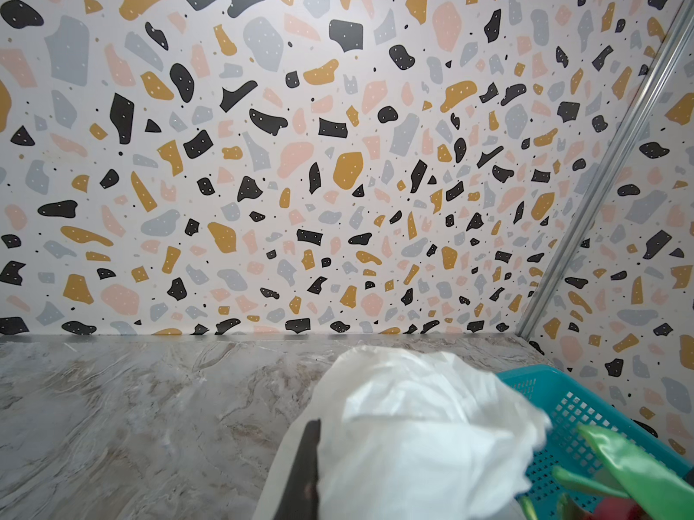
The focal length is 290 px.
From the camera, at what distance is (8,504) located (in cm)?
26.0

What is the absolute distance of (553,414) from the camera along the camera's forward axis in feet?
1.71

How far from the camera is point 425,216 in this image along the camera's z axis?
25.34 inches

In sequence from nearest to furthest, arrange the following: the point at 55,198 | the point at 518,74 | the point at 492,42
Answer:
the point at 55,198 < the point at 492,42 < the point at 518,74

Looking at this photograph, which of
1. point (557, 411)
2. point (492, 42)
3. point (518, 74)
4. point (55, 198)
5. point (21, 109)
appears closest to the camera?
point (21, 109)

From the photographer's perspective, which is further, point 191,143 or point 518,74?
point 518,74

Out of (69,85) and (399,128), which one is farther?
(399,128)

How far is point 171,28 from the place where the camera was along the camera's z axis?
1.270 feet

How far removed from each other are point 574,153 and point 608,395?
526 mm

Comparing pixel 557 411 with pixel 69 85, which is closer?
pixel 69 85

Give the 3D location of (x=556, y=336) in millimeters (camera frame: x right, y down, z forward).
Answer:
(559, 194, 820)

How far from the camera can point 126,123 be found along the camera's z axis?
0.40 m

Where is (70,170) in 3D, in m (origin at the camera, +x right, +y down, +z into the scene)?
(-0.400, -0.121, 0.399)

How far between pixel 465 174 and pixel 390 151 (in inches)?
7.12

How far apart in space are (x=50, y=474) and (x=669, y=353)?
40.94 inches

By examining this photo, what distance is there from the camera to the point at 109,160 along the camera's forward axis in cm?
41.1

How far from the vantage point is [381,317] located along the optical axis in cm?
71.3

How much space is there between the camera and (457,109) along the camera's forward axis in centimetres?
57.5

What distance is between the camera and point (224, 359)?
0.50m

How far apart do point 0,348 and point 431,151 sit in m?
0.79

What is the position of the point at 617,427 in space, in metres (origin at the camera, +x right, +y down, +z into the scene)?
(0.399, 0.233, 0.453)

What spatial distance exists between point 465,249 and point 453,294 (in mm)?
115

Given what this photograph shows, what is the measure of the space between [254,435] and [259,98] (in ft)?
1.54
